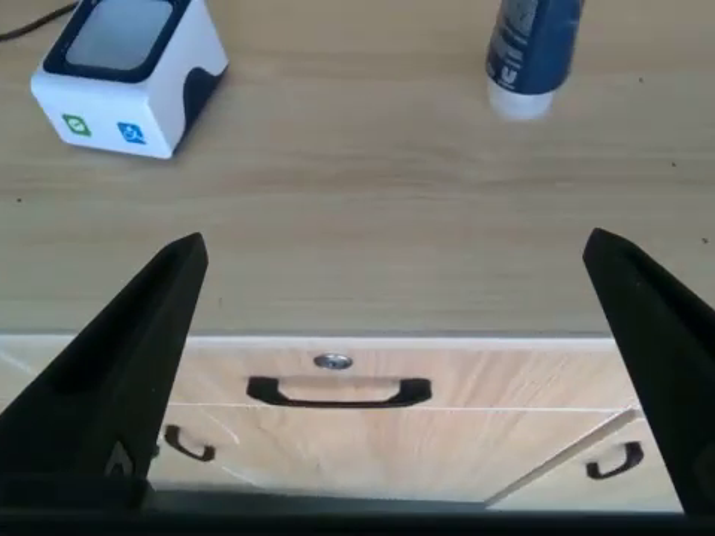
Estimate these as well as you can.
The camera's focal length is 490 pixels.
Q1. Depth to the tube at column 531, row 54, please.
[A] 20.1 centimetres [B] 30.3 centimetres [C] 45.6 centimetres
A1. B

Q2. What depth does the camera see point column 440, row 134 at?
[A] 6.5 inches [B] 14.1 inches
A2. B

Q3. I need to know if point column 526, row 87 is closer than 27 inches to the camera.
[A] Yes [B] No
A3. A

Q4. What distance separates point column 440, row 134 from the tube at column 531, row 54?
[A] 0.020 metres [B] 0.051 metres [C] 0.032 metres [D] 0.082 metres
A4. D

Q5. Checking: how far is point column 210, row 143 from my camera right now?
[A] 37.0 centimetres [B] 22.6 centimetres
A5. A

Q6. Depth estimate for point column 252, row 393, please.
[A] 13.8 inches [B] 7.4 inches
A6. A

